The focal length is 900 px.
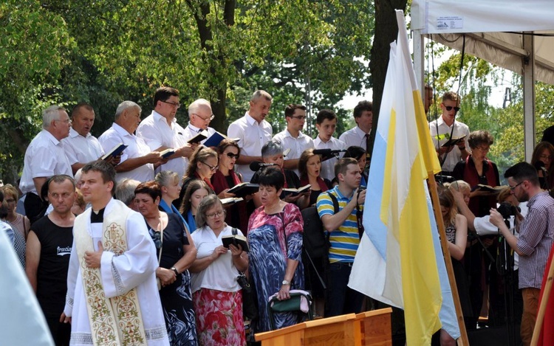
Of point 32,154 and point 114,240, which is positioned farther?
point 32,154

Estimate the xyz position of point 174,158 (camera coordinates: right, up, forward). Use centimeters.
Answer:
(-103, 15, 904)

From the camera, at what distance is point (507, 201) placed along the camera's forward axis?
30.2 ft

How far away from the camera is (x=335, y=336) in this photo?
19.8ft

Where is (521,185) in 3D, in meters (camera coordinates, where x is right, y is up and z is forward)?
(2.23, -0.11, 8.23)

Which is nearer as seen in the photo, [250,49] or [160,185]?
[160,185]

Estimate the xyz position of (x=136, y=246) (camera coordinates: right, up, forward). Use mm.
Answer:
(-1002, -526, 6426)

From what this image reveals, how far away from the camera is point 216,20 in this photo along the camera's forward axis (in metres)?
16.0

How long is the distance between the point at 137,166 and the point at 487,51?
15.8 ft

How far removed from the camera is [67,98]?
26.6 meters

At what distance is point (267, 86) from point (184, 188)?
29.3 meters

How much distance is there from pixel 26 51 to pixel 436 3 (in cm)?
842

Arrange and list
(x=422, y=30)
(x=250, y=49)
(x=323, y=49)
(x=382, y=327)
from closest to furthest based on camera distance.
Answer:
1. (x=382, y=327)
2. (x=422, y=30)
3. (x=250, y=49)
4. (x=323, y=49)

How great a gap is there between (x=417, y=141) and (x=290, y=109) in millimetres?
3694

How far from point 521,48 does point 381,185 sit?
5708 millimetres

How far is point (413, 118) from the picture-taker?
22.1ft

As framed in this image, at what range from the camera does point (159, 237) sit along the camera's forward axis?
7352 millimetres

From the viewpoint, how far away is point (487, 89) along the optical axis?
58.0ft

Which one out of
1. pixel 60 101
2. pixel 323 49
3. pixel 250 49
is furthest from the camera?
pixel 60 101

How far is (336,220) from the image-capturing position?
8312 mm

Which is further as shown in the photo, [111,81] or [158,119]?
[111,81]

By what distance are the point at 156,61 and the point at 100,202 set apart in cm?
1152

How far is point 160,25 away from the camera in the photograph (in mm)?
17156
